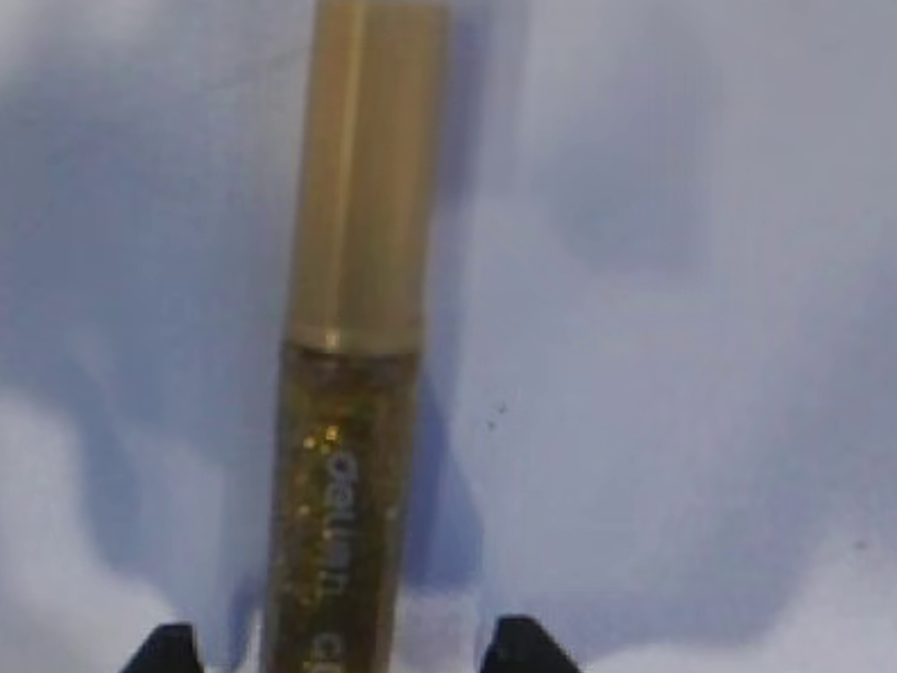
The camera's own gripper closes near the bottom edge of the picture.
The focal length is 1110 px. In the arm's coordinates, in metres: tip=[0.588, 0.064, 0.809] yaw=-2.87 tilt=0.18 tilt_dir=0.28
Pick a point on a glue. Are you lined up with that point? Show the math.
Glue: at (345, 488)
Where the gripper would land: (334, 652)
Offset right in the picture ≈ 0.001 m
Offset up in the picture ≈ 0.019 m
Picture right, in the arm's axes = (cos(yaw), sin(yaw)) = (cos(-2.87), sin(-2.87)) = (-0.963, -0.268)
Picture up, in the arm's axes = (-sin(yaw), cos(yaw)) = (0.268, -0.963)
Move = offset right × picture right + offset up × picture up = 0.001 × (-0.963, -0.268) + 0.019 × (0.268, -0.963) = (0.004, -0.019) m
New position = tip + move = (0.588, 0.064) + (0.004, -0.019) = (0.592, 0.045) m
Length of the move = √(0.004² + (-0.019)²) = 0.019 m
Lined up (within 0.02 m)? 0.019 < 0.02, so yes
